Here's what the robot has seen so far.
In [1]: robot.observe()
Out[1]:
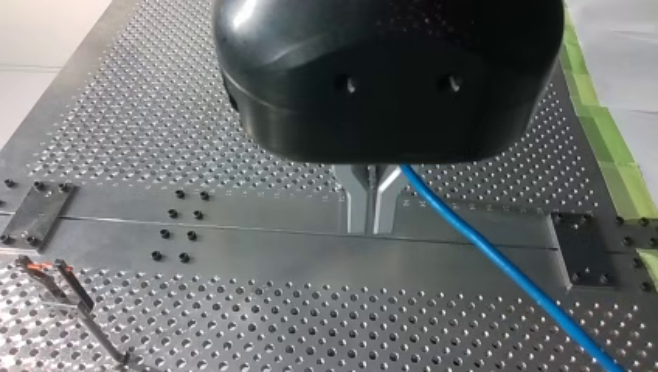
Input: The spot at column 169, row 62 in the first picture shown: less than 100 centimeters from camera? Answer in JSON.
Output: {"estimate": true}
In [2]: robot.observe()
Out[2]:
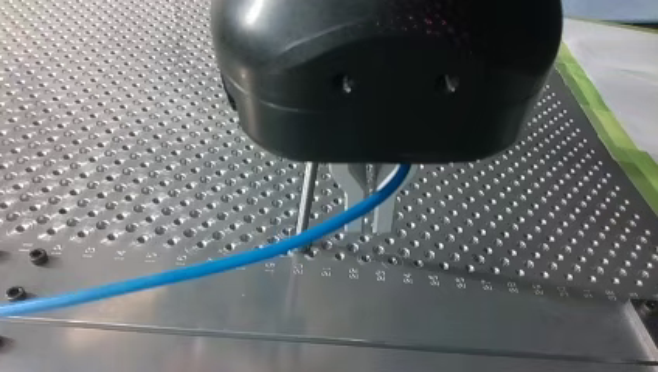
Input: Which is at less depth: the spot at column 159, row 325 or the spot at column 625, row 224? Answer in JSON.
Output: {"estimate": "spot at column 159, row 325"}
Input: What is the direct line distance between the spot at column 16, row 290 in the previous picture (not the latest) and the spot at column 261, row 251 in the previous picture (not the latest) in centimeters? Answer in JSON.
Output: {"estimate_cm": 25.4}
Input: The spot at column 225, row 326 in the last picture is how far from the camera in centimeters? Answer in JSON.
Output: {"estimate_cm": 29.1}
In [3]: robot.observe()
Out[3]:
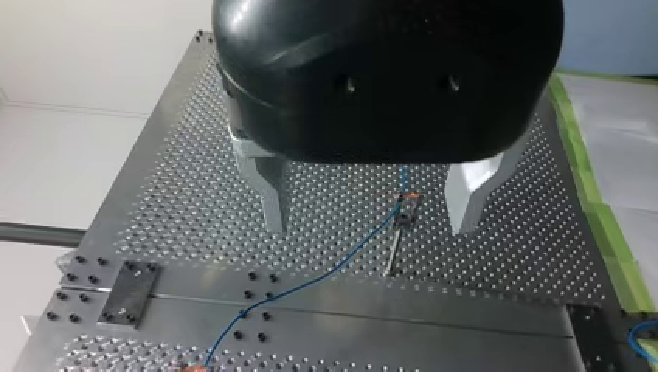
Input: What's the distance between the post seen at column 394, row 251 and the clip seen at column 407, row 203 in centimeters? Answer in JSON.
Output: {"estimate_cm": 10.0}
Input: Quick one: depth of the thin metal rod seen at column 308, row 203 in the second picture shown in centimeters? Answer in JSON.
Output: {"estimate_cm": 32.0}
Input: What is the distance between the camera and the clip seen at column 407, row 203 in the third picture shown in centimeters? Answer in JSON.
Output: {"estimate_cm": 58.1}
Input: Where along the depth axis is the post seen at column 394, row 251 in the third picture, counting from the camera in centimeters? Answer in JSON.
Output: {"estimate_cm": 65.5}
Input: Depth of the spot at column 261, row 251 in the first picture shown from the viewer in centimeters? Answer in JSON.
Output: {"estimate_cm": 52.5}
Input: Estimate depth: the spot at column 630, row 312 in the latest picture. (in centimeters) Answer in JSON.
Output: {"estimate_cm": 67.0}
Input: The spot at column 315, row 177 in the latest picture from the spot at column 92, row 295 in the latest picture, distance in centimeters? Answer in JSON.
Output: {"estimate_cm": 38.2}
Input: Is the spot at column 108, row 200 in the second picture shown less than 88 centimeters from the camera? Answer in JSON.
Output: {"estimate": true}
